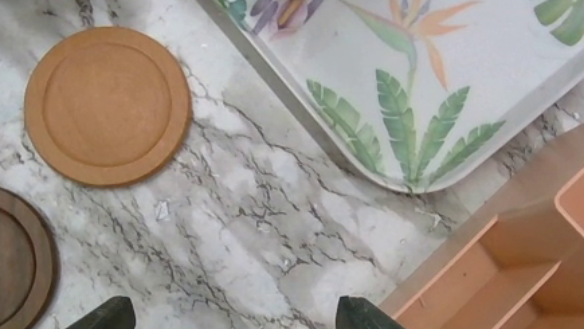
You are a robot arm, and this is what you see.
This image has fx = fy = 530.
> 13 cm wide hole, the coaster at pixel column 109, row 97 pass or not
Yes
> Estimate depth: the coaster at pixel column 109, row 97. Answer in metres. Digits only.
0.287
